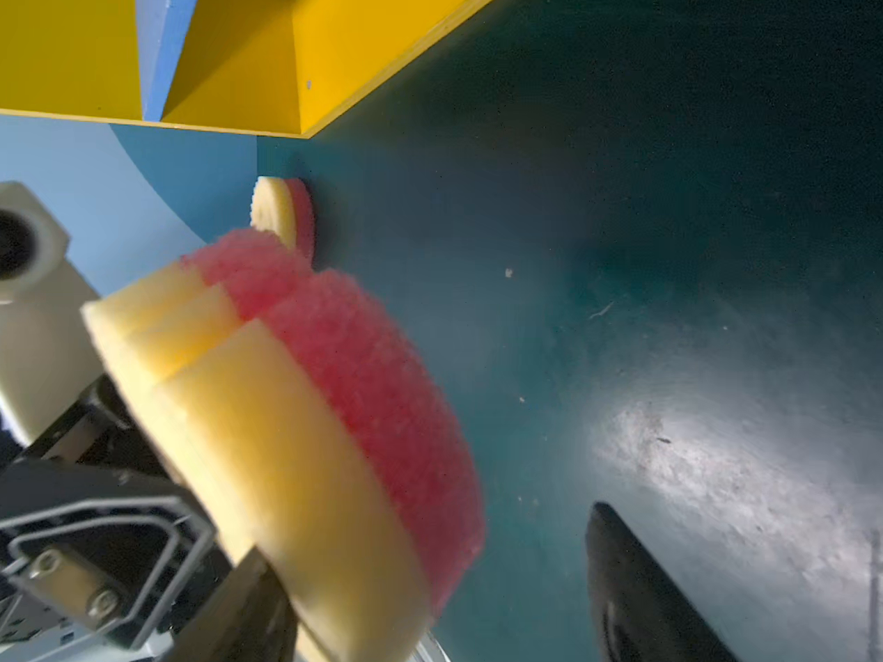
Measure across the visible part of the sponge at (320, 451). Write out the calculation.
True size ~ 8.9 cm
Edges: (190, 256), (432, 619)
Apparent size = sqrt((432 - 190)**2 + (619 - 256)**2) = 436 px
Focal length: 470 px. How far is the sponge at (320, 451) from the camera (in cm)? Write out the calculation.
Distance = focal length * true size / apparent size = 470 * 8.9 / 436 = 9.6 cm
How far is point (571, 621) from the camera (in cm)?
23.0
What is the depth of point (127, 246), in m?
0.63
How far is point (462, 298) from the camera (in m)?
0.28
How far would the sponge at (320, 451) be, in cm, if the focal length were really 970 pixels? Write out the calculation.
Distance = focal length * true size / apparent size = 970 * 8.9 / 436 = 19.8 cm
